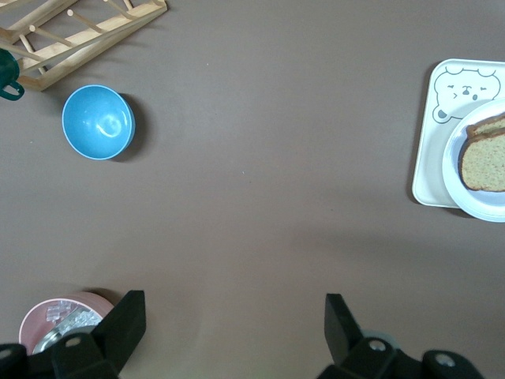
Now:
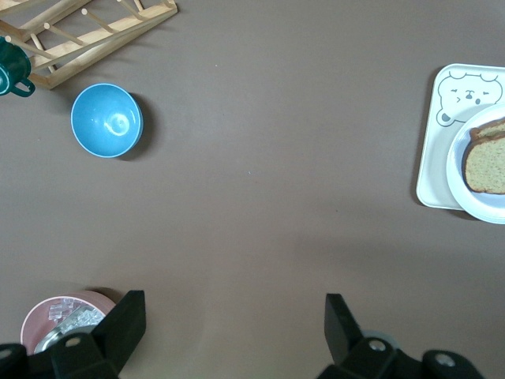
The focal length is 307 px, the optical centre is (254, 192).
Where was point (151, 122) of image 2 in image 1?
[143, 123]
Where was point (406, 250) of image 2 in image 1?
[402, 249]
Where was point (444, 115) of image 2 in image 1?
[440, 112]
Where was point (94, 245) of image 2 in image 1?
[90, 246]
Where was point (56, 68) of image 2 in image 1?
[46, 69]
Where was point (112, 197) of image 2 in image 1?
[106, 198]
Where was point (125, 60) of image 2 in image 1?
[115, 60]
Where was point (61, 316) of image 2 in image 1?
[59, 317]
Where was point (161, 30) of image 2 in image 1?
[151, 29]
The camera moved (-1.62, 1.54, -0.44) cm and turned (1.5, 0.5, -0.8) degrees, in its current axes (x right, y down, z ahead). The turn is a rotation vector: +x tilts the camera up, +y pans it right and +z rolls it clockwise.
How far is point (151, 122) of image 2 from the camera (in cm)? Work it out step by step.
Match in image 1: (143, 123)
Lens distortion: small
Corrected for the turn = (143, 123) rotated by (-1.5, -0.5, 0.8) degrees = (142, 130)
Disparity in x = 142 - 151 = -9 px, too small to triangulate
Estimated depth ≈ 60.7 cm
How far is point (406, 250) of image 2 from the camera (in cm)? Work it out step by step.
Match in image 1: (402, 249)
Lens distortion: small
Corrected for the turn = (402, 249) rotated by (-1.5, -0.5, 0.8) degrees = (399, 259)
Disparity in y = 259 - 250 = 9 px, too small to triangulate
Estimated depth ≈ 60.9 cm
